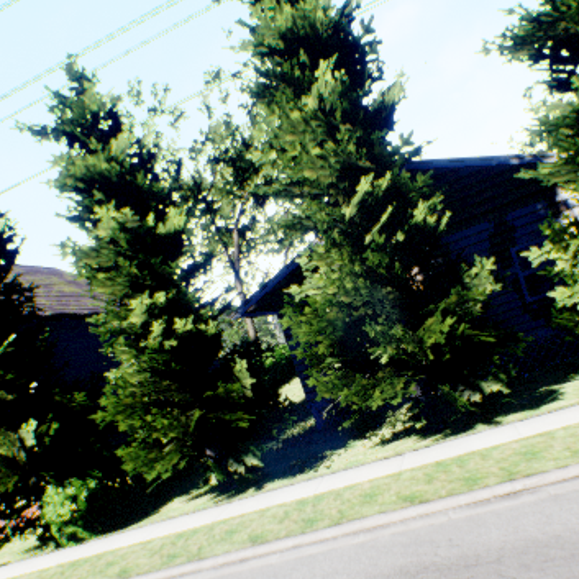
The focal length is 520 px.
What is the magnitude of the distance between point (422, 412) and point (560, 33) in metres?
8.01

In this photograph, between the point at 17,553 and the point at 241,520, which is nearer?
the point at 241,520

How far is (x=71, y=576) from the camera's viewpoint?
32.5 ft

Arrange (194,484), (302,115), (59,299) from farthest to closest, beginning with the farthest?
(59,299) → (194,484) → (302,115)

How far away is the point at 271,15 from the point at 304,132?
2.41 meters

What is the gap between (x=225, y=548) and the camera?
826 centimetres

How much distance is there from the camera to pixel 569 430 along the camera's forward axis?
7.97 m

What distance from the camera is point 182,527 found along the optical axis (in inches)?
419

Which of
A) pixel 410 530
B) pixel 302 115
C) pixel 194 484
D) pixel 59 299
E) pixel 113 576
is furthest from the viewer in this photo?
pixel 59 299

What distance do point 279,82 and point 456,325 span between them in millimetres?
6499

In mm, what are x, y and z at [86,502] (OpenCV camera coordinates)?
(-4950, 5270, 12672)

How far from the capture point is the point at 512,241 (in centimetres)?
1452

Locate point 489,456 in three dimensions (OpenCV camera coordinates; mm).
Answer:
(3324, 2772, 8100)

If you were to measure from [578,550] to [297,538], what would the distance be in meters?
4.16

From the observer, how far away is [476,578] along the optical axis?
4825 millimetres

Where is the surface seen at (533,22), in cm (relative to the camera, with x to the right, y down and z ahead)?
(495, -525, 1113)

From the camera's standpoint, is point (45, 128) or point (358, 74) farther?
point (45, 128)

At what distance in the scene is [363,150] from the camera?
11102 millimetres

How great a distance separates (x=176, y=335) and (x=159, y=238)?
8.28 feet

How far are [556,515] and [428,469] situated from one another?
3149mm

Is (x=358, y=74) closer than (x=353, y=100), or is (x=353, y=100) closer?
(x=353, y=100)

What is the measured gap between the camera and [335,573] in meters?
6.13

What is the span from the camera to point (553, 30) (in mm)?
10470
